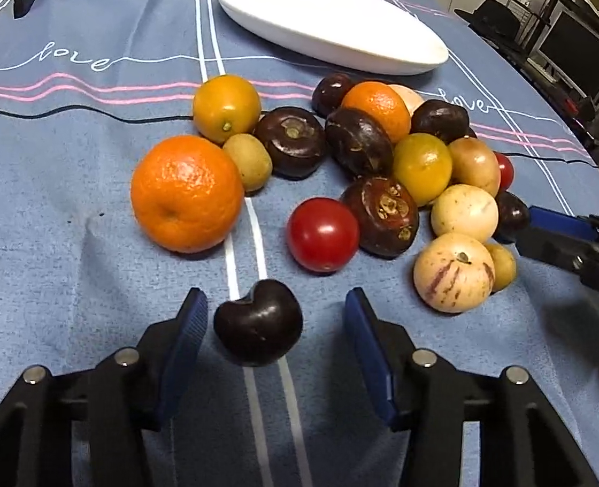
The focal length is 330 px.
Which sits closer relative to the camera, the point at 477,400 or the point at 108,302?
the point at 477,400

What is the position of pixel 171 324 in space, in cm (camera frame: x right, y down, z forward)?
(-3.8, 2.5, 9.3)

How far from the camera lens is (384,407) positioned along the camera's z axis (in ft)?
0.247

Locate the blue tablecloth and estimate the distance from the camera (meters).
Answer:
(8, 245), 0.105 meters

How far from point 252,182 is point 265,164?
1.1 cm

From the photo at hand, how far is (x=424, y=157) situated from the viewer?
165 millimetres

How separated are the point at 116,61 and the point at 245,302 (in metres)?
0.208

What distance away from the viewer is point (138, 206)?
0.112m

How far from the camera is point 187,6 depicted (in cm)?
26.3

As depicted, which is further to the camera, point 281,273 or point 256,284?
point 281,273

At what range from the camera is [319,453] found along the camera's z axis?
0.340ft

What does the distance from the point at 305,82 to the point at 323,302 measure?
17.1 centimetres

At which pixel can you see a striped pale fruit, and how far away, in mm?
[455, 280], 132 mm

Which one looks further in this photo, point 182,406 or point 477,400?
point 182,406

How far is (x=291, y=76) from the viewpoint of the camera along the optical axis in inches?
8.96

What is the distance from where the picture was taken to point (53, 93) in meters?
0.154

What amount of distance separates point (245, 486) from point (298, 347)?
0.059 meters

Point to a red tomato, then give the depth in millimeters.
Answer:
[323,234], 133 millimeters

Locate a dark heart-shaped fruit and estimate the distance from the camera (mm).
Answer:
(257,329), 107 mm

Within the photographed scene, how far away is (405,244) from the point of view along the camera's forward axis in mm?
154

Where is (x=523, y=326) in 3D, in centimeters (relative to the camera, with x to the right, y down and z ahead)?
(13.1, 5.1, 15.5)
